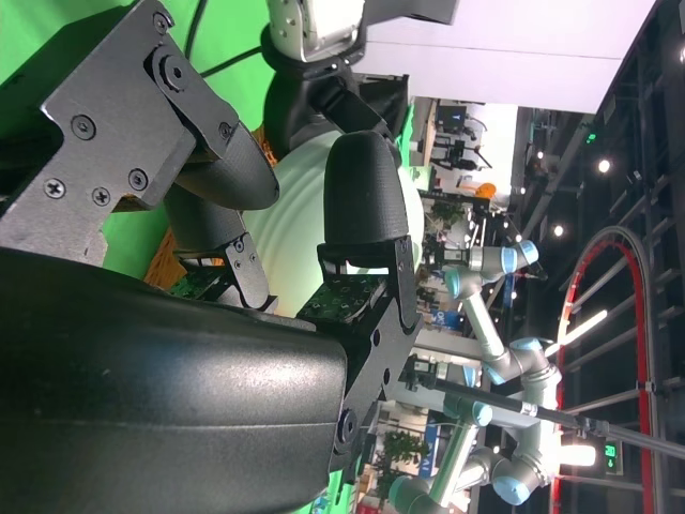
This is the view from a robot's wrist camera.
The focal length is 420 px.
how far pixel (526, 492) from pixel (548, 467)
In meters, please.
0.14 m.
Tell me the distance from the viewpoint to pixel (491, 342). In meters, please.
1.54 m.
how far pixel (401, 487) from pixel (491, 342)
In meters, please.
0.60 m.
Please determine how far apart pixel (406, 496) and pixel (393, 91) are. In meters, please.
1.38 m.
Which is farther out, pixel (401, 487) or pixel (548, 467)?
Pixel (548, 467).
